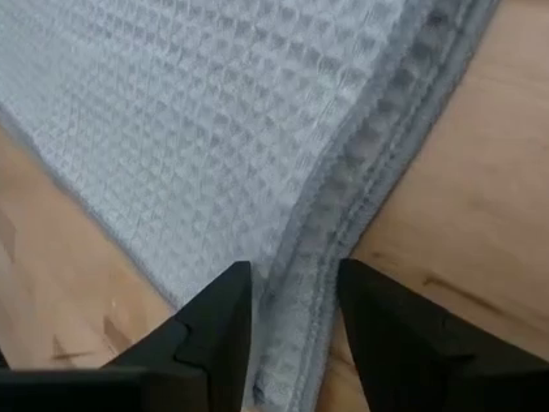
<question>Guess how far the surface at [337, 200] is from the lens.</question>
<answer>4.2 inches.</answer>
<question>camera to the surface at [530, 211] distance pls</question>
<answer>3.3 inches.</answer>
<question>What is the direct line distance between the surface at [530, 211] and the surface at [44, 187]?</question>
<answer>9.2 inches.</answer>
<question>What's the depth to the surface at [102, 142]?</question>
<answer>7.0 inches.</answer>
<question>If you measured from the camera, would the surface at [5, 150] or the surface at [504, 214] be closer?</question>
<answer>The surface at [504, 214].</answer>
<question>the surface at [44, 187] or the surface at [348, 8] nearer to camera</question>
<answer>The surface at [348, 8].</answer>
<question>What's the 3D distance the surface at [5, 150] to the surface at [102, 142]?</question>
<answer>5.4 inches.</answer>
